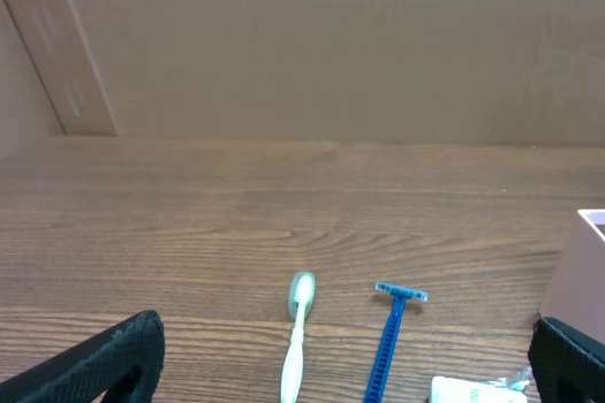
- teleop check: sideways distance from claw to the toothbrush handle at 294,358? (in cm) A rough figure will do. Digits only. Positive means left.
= +4
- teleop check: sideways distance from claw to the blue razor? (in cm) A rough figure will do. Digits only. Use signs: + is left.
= -4
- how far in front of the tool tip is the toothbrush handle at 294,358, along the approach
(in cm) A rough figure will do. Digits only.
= 11
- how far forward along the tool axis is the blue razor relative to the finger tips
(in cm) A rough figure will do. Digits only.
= 17
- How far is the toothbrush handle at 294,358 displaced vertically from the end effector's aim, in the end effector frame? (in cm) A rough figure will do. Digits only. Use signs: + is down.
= +14
